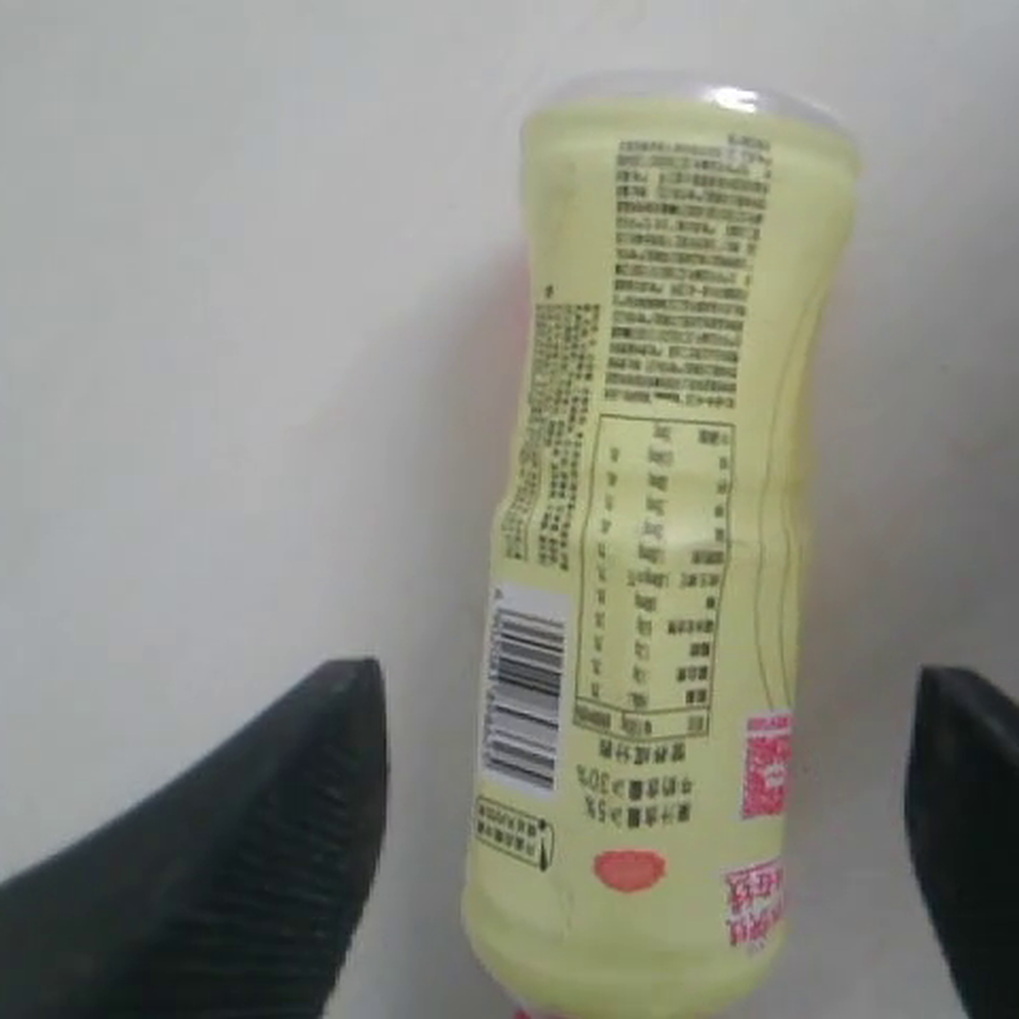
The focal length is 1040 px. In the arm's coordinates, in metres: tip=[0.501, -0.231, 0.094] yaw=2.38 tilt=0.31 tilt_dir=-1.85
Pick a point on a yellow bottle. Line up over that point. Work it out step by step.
Yellow bottle: pixel (652, 533)
Spot straight below the gripper: (707, 621)
Offset right in the picture ≈ -0.010 m
Offset up in the picture ≈ 0.015 m
Picture right, in the arm's axes = (cos(yaw), sin(yaw)) = (cos(2.38), sin(2.38)) = (-0.724, 0.690)
Picture up, in the arm's axes = (-sin(yaw), cos(yaw)) = (-0.690, -0.724)
Move = offset right × picture right + offset up × picture up = -0.010 × (-0.724, 0.690) + 0.015 × (-0.690, -0.724) = (-0.003, -0.018) m
Target = tip + move = (0.501, -0.231) + (-0.003, -0.018) = (0.498, -0.249) m
Length of the move = √((-0.003)² + (-0.018)²) = 0.018 m
Lined up to begin with (within 0.02 m)? 0.018 < 0.02, so yes
